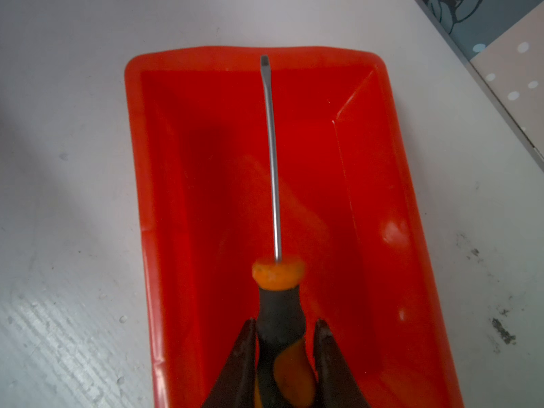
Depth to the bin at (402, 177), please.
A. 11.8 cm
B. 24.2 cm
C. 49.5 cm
A

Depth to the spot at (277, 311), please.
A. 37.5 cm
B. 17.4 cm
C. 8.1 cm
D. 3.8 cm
C

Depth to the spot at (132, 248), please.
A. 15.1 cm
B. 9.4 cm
A

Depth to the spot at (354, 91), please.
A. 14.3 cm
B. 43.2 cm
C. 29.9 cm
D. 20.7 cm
A

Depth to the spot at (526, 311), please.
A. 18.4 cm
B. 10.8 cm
A

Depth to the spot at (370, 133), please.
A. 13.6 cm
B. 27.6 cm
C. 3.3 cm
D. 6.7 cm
A

